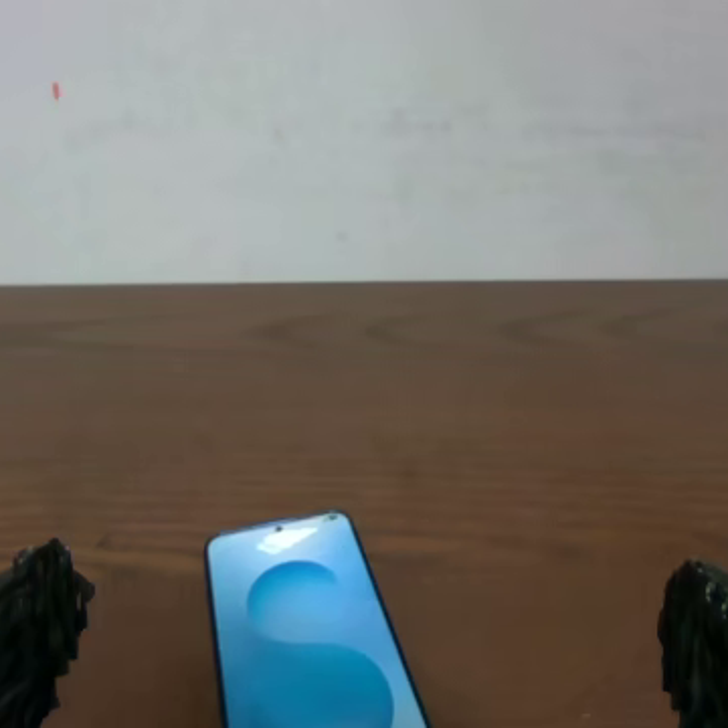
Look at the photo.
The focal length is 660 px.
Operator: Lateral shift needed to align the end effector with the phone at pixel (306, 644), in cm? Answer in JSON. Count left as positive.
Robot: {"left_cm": 2.7}
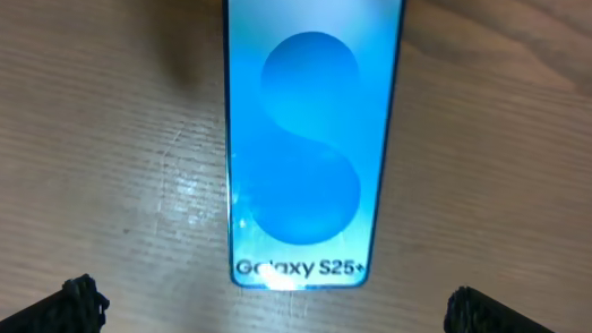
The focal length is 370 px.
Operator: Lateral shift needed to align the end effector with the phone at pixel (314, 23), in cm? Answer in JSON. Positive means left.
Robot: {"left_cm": -1.8}
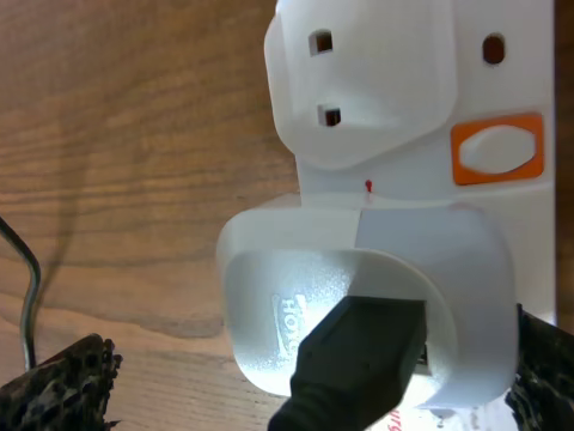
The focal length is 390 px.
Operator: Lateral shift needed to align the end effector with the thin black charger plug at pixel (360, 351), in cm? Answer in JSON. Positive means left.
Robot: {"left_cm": -1.1}
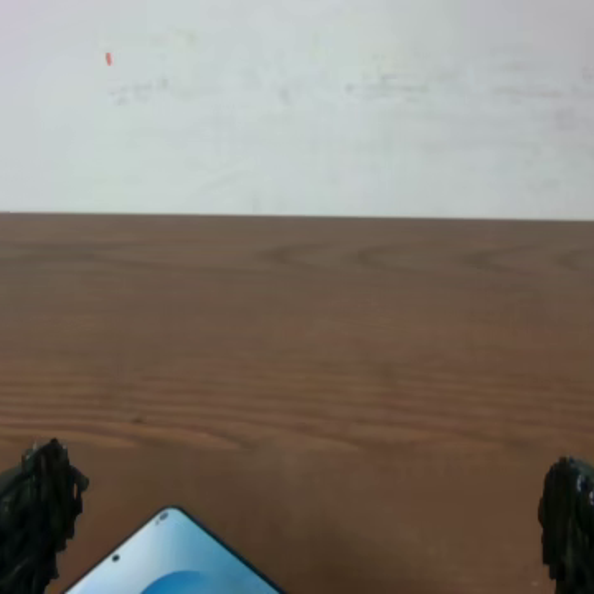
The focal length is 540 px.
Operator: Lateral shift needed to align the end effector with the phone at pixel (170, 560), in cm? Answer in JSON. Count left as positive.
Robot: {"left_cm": 6.4}
